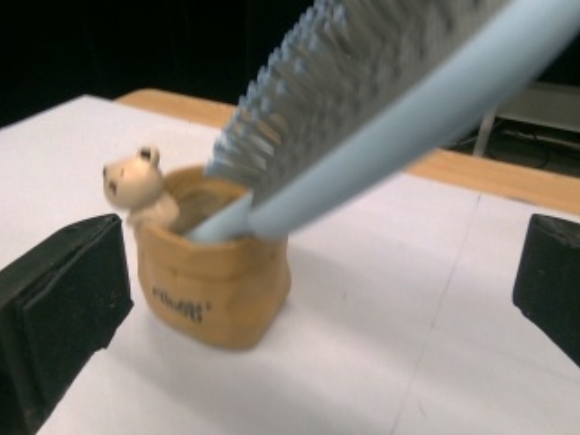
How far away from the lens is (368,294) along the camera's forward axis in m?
0.24

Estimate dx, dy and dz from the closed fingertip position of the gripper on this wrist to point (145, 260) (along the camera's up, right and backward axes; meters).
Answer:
(-0.015, -0.079, -0.082)

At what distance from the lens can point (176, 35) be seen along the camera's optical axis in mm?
1347

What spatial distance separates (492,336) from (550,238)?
0.16 meters

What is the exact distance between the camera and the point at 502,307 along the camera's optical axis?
229 mm

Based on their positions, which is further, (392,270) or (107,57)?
(107,57)

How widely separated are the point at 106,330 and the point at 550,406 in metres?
0.20

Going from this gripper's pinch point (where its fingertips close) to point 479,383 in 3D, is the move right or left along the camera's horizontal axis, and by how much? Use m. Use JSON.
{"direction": "right", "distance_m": 0.085}

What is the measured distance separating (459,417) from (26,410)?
0.588ft

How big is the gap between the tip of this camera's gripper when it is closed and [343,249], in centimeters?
16.5

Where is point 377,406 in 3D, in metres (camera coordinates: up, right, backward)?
(-0.089, 0.041, -0.185)

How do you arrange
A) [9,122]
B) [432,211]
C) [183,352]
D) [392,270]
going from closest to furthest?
[183,352] → [392,270] → [432,211] → [9,122]

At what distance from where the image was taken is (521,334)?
213 millimetres

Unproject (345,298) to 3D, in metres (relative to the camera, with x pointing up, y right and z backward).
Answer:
(-0.049, 0.034, -0.239)

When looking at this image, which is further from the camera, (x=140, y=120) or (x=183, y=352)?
(x=140, y=120)

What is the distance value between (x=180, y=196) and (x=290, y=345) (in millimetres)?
103

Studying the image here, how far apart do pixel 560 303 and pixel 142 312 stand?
0.712 ft

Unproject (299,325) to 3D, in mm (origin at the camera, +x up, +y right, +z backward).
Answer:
(-61, 6, -224)

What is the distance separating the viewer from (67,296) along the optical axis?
0.225 ft

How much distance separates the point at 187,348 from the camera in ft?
0.70

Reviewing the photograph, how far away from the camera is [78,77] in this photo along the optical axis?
1217mm

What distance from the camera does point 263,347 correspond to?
21.4 centimetres

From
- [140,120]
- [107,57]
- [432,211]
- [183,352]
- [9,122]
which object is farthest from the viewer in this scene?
[107,57]

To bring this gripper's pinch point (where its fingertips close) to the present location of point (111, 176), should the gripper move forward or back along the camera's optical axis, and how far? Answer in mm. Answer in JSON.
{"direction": "forward", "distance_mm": 60}

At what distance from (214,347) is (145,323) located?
47mm

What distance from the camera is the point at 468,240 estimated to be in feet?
0.91

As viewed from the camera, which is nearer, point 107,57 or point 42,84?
point 42,84
